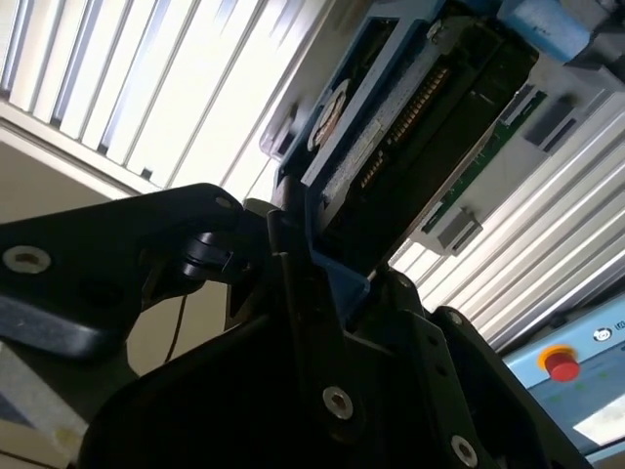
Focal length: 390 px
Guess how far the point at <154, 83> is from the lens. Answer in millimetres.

301 millimetres

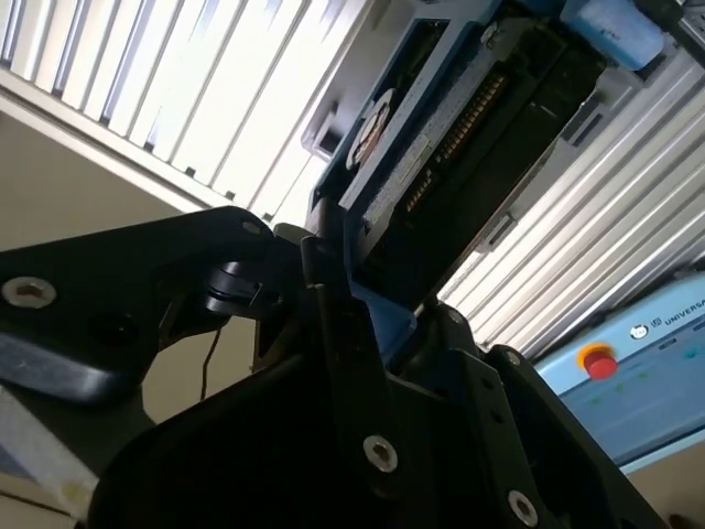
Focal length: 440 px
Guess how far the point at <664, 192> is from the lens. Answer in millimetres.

398 millimetres

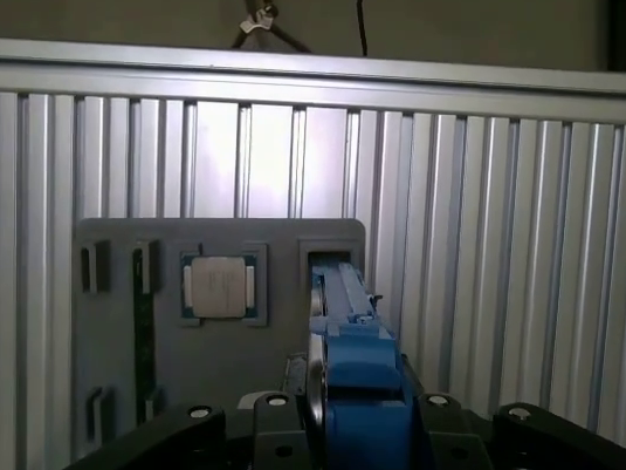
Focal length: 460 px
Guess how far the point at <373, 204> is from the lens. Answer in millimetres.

339 millimetres

